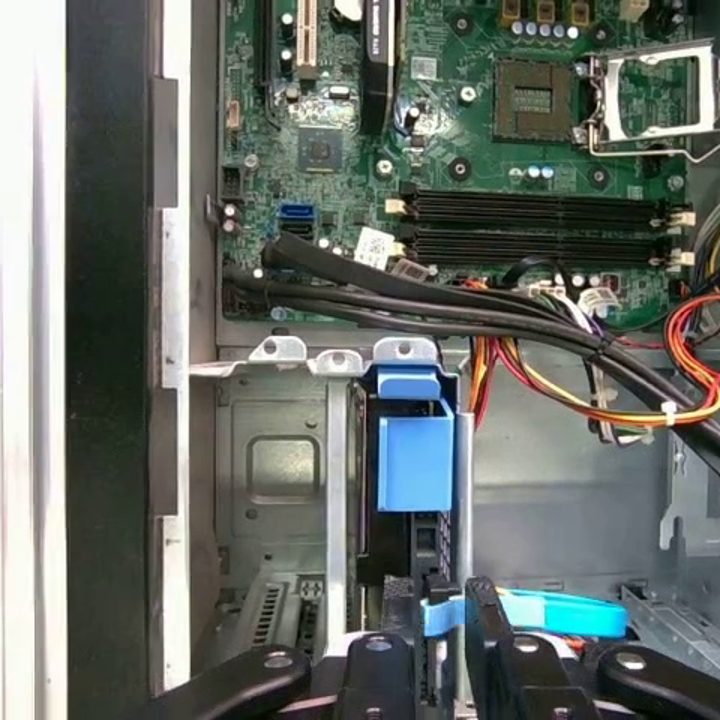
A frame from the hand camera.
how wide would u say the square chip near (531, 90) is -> Probably around 4 cm.
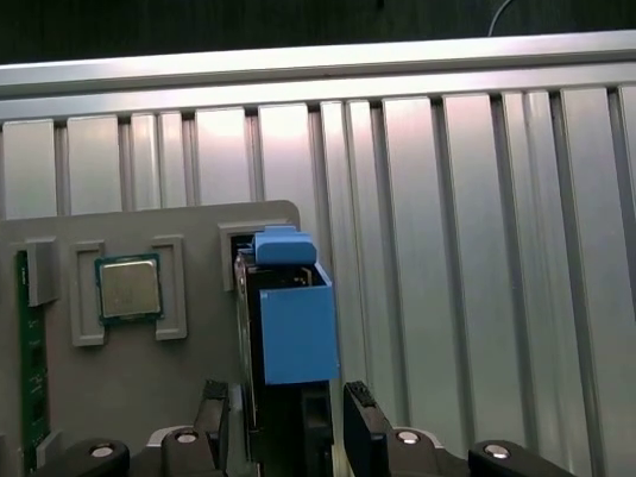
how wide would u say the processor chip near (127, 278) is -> Probably around 3 cm.
